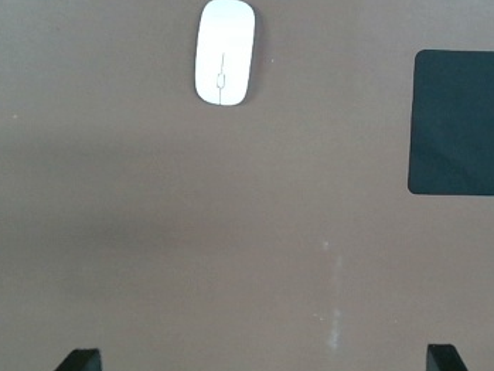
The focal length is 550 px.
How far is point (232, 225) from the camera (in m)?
0.631
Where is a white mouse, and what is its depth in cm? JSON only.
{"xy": [227, 33], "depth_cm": 57.6}
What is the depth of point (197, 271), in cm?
64.0
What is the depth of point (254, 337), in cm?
65.7
